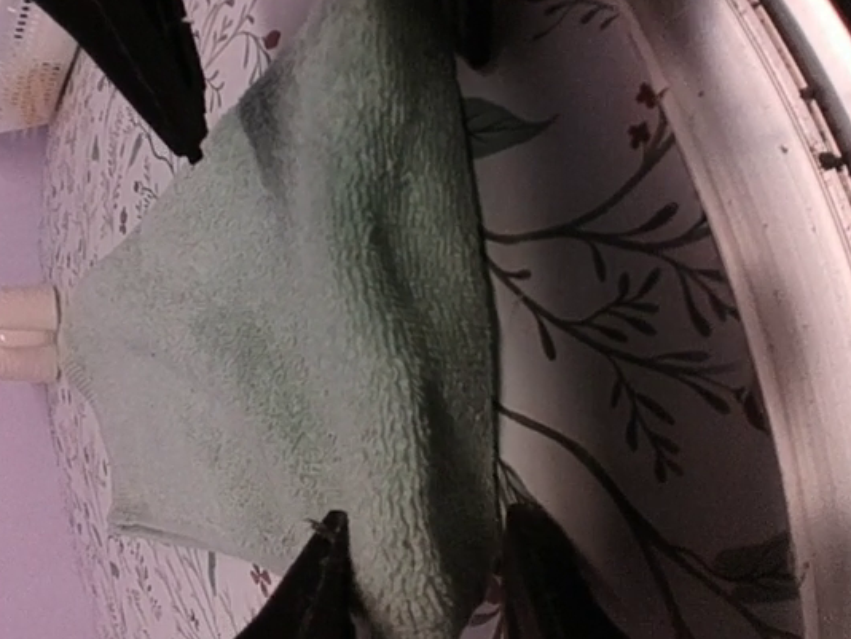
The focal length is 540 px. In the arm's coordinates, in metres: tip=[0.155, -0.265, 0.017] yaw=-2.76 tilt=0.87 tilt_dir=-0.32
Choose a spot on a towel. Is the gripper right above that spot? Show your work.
Towel: pixel (278, 352)
Where the gripper would land: (432, 533)
Offset right in the picture ~ -0.055 m
Offset up in the picture ~ 0.031 m
Picture right, in the arm's axes = (cos(yaw), sin(yaw)) = (cos(-2.76), sin(-2.76)) = (-0.928, -0.372)
Picture up, in the arm's axes = (-sin(yaw), cos(yaw)) = (0.372, -0.928)
Move = offset right * picture right + offset up * picture up = -0.055 * (-0.928, -0.372) + 0.031 * (0.372, -0.928) = (0.063, -0.008) m
New position = tip + move = (0.155, -0.265) + (0.063, -0.008) = (0.218, -0.273) m
Length of the move = sqrt(0.063**2 + (-0.008)**2) = 0.064 m
Lined up (within 0.02 m)? 0.064 >= 0.02, so no
